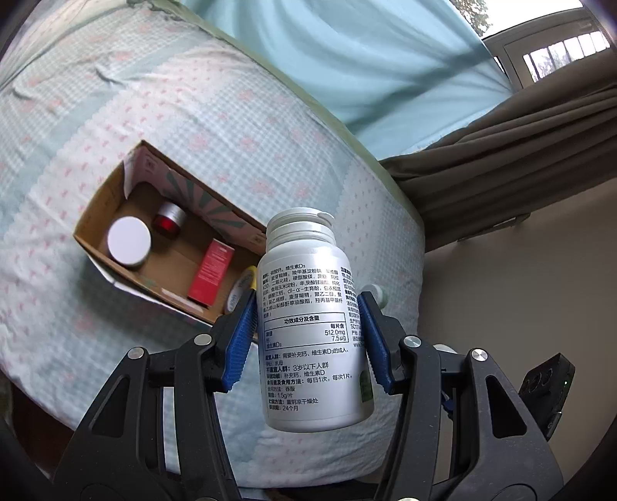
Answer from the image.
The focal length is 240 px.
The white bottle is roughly 4 cm across.
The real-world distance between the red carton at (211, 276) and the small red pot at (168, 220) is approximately 11 cm.
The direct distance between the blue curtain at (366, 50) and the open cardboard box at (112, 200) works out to 87 cm.
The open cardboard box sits 25 cm from the camera.
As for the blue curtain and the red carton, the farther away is the blue curtain.
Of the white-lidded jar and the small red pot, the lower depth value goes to the white-lidded jar.
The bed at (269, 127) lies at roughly 53 cm from the camera.
